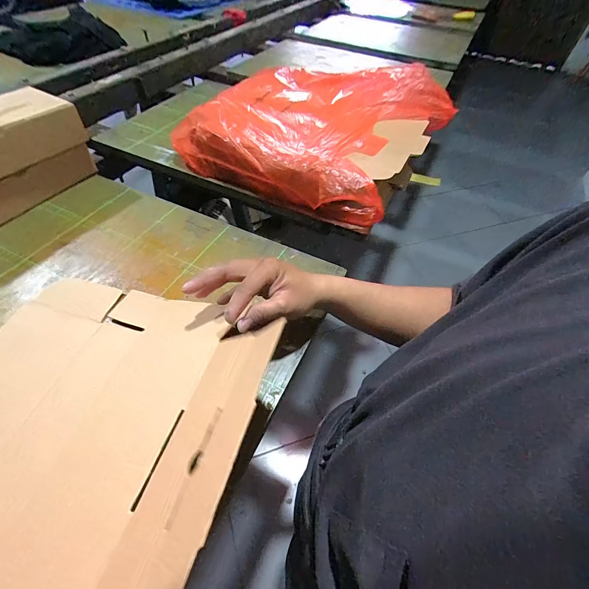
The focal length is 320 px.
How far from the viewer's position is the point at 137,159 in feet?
2.064

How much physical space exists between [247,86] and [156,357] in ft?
1.836

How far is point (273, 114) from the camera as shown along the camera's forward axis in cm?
60.1

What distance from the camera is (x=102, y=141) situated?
634mm

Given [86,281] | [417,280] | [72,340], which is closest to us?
[72,340]

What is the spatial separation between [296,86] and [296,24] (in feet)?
3.025

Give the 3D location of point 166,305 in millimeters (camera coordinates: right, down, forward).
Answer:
(-158, 13, 390)

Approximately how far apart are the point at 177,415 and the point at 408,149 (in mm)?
546

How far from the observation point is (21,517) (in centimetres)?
25.3

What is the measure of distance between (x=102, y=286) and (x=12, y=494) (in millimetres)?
226

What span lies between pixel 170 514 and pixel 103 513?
80 mm

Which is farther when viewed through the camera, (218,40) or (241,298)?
(218,40)

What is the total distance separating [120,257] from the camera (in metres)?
0.447

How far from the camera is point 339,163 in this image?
0.447 meters

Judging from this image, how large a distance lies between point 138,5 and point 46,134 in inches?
56.19

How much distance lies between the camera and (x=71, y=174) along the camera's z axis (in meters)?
0.516

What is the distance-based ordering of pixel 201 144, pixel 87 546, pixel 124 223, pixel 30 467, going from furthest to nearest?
pixel 201 144, pixel 124 223, pixel 30 467, pixel 87 546

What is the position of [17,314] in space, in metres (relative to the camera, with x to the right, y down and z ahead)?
(-0.332, 0.024, 0.378)

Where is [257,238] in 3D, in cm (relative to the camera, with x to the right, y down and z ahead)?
(-5.6, -8.4, 47.8)

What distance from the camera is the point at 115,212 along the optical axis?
49.0 cm

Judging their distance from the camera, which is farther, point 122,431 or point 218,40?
point 218,40

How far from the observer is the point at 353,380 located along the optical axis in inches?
45.77

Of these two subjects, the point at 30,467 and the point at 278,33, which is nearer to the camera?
the point at 30,467
